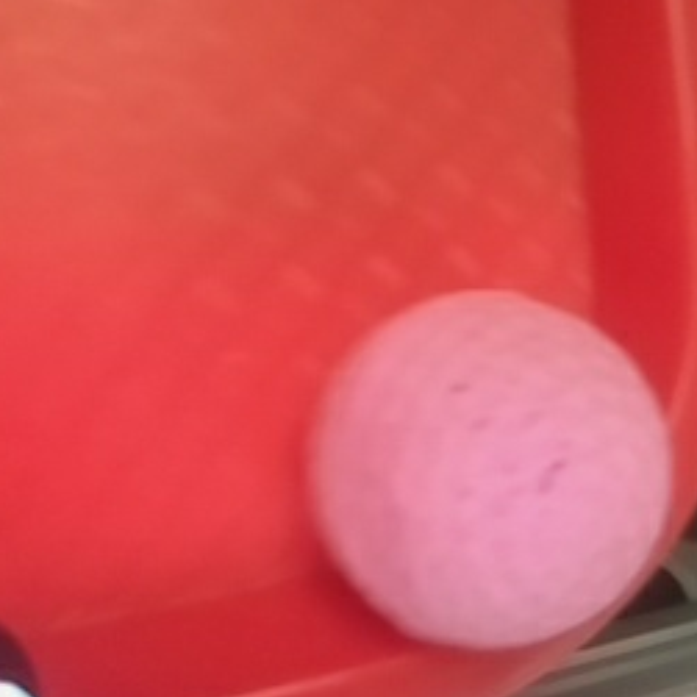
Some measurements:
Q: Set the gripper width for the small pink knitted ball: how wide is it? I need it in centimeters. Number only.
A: 4.2
